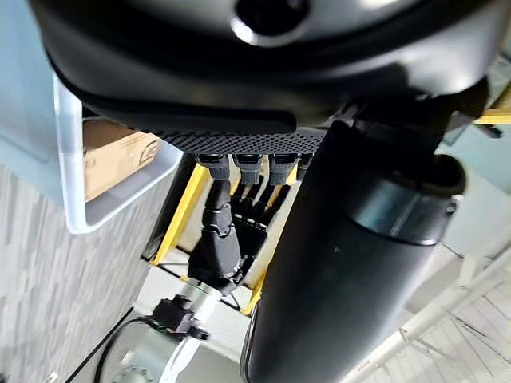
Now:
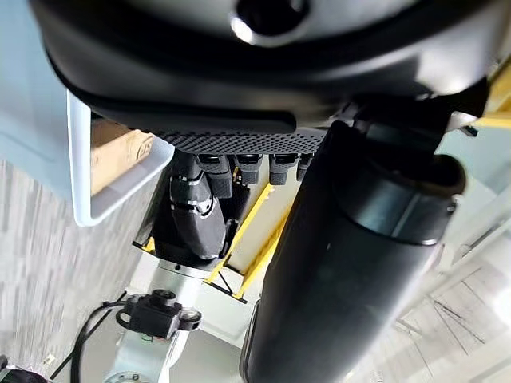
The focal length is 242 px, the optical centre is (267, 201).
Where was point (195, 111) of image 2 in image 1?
on the gripper
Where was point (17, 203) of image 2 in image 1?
[21, 213]
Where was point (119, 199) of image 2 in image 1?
[119, 205]
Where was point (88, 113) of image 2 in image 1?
[78, 107]
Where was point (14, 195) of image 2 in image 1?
[18, 205]
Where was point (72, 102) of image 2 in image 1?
[61, 95]
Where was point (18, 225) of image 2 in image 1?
[22, 236]
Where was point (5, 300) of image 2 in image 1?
[7, 314]
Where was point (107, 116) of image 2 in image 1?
on the gripper
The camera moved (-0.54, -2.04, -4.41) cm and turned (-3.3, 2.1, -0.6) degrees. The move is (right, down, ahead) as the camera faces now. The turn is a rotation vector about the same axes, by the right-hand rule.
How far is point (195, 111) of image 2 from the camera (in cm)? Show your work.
Match in image 1: it moves with the camera, so can't triangulate
Depth ~ 6.2 cm
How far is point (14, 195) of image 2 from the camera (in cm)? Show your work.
Match in image 1: (18, 205)
Lens distortion: small
Corrected for the turn = (18, 205) rotated by (3.3, -2.1, 0.6) degrees = (-1, 188)
Shift in x = -1 - 14 = -15 px
Pixels from centre = -1 - 267 = -268 px
Depth = (focal length * move right - pixels from centre * move ahead) / shift = (242 * (-0.54) - (-268) * (-4.41)) / (-15) = (-130.68 - 1181.88) / (-15) = -1312.56 / (-15) = 87.5 cm
